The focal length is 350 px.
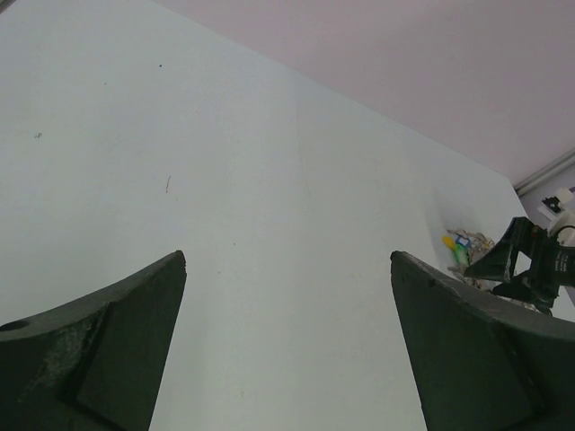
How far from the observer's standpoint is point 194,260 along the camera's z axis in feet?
1.23

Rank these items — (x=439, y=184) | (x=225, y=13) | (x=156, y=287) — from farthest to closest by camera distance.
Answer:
(x=439, y=184), (x=225, y=13), (x=156, y=287)

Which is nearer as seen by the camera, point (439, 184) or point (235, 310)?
point (235, 310)

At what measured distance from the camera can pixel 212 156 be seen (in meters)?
0.47

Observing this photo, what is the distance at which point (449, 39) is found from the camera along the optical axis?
666 mm

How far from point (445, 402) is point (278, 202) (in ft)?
1.31

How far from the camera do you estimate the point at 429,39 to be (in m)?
0.67

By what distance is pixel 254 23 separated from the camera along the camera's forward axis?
0.64 m

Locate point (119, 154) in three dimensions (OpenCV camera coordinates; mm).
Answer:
(-195, -72, 397)

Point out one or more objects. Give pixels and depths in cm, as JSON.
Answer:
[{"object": "keys", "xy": [458, 247], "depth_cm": 64.2}]

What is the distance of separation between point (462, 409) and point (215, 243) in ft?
1.10

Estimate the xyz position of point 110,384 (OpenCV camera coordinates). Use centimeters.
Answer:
(-4.6, 4.2, 8.8)

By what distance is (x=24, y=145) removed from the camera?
0.35m

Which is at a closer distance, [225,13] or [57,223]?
[57,223]

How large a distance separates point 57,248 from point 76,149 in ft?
0.39

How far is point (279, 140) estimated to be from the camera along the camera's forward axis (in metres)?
0.56

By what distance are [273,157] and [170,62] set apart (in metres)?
0.21

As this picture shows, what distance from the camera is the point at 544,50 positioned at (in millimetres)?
685
